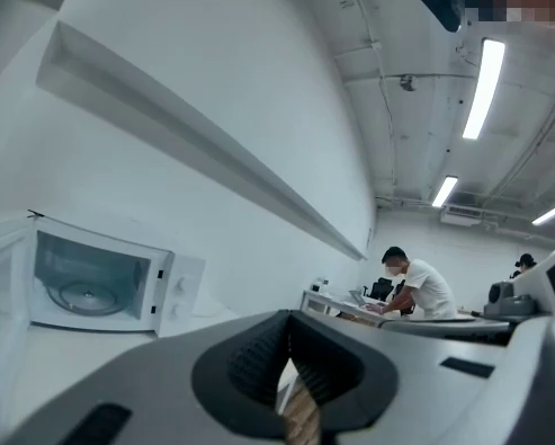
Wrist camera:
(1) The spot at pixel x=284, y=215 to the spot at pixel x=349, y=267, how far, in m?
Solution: 2.533 metres
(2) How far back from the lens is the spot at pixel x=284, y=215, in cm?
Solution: 127.9 centimetres
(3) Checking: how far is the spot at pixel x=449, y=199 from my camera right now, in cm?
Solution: 270.5 centimetres
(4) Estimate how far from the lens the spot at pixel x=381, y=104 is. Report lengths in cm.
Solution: 162.0 centimetres
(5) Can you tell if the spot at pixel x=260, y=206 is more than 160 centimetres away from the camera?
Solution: No
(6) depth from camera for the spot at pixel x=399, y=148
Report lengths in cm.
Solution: 223.0 centimetres
